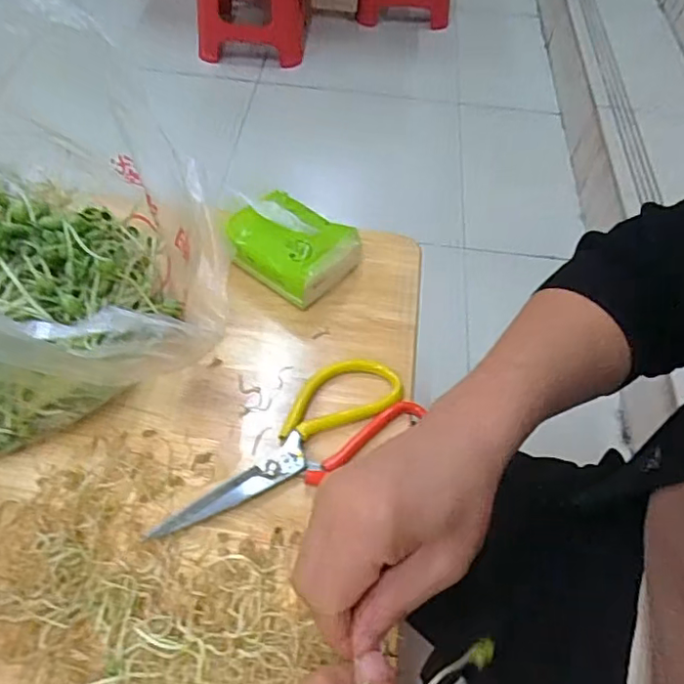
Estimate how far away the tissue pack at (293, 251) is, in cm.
53.3
